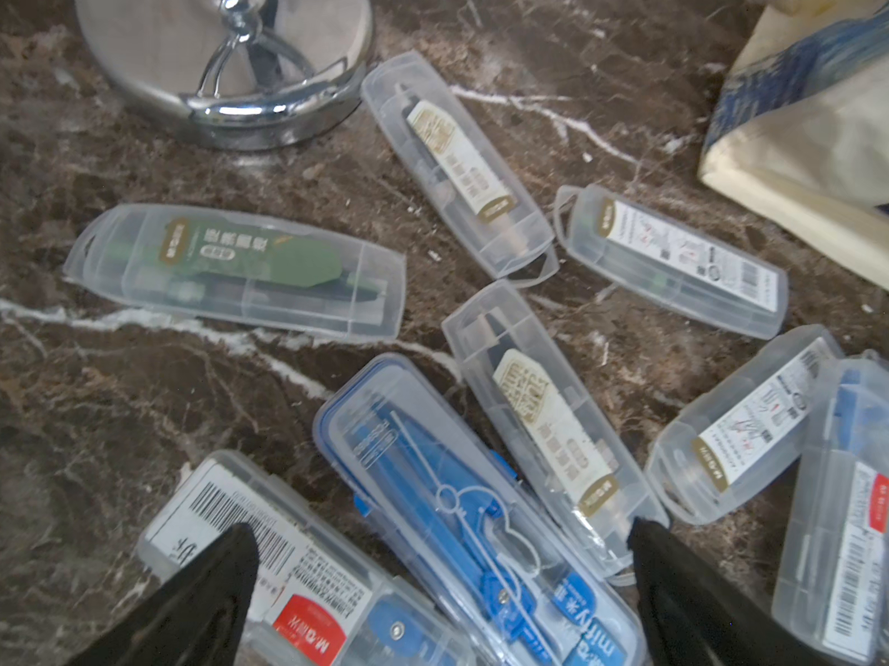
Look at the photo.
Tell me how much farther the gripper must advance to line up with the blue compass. 4.0 cm
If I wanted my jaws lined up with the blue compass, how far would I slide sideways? 1.0 cm to the right
